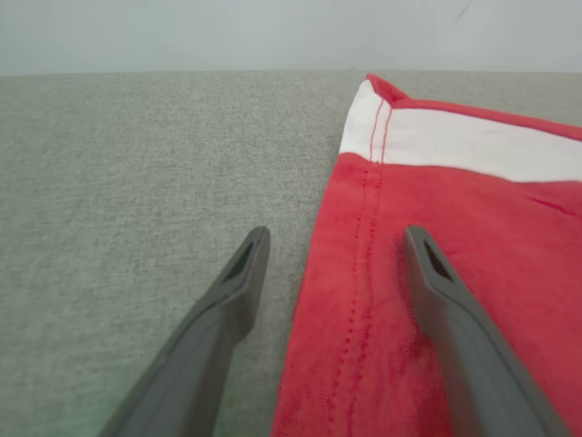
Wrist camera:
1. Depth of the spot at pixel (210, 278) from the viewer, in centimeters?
9.5 centimeters
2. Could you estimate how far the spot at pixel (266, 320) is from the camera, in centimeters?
9.1 centimeters
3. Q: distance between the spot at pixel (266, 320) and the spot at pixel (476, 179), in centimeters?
10.1 centimeters
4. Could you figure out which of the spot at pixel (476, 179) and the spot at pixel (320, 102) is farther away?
the spot at pixel (320, 102)
